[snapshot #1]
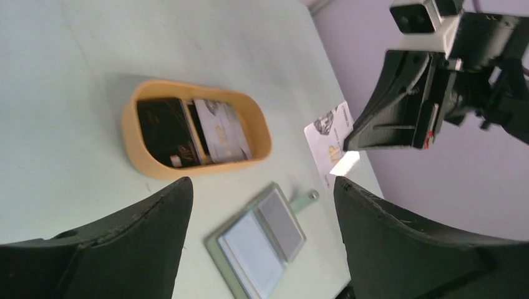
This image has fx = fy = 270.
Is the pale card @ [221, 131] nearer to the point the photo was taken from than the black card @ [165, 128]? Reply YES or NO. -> NO
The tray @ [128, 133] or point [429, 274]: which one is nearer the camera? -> Point [429, 274]
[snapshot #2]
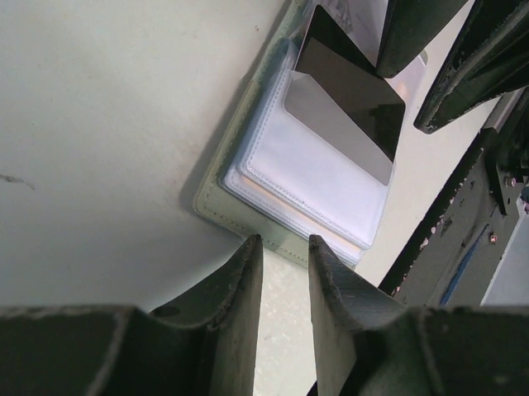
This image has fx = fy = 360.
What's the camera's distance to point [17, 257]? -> 107 millimetres
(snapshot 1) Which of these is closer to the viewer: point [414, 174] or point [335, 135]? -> Point [335, 135]
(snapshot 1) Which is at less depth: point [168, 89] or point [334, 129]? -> Point [334, 129]
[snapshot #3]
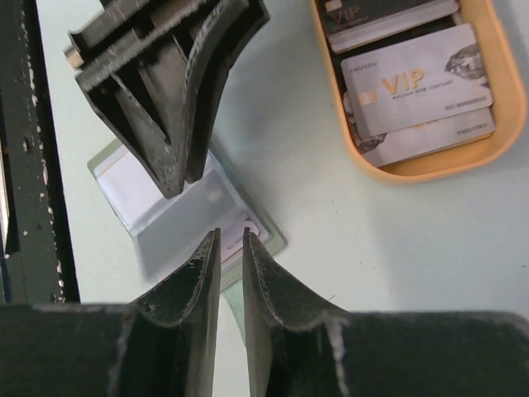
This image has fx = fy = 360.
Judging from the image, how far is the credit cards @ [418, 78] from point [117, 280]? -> 276 millimetres
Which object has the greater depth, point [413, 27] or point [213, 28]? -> Point [413, 27]
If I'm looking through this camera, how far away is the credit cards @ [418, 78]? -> 248 millimetres
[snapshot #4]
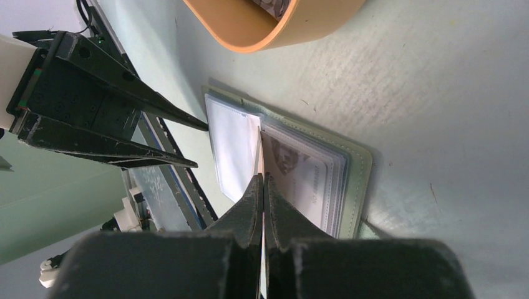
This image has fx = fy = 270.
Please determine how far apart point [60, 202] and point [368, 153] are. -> 1983 millimetres
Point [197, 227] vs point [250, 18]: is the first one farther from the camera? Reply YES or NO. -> YES
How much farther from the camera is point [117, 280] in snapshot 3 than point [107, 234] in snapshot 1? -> 220 millimetres
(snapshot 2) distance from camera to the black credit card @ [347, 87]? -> 169 millimetres
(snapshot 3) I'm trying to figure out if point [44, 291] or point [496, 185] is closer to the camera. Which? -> Point [496, 185]
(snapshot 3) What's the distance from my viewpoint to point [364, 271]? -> 261 millimetres
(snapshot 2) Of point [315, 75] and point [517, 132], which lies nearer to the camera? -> Point [315, 75]
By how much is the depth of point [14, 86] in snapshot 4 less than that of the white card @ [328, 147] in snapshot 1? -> 85 millimetres
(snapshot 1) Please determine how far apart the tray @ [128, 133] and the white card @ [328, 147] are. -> 194 millimetres
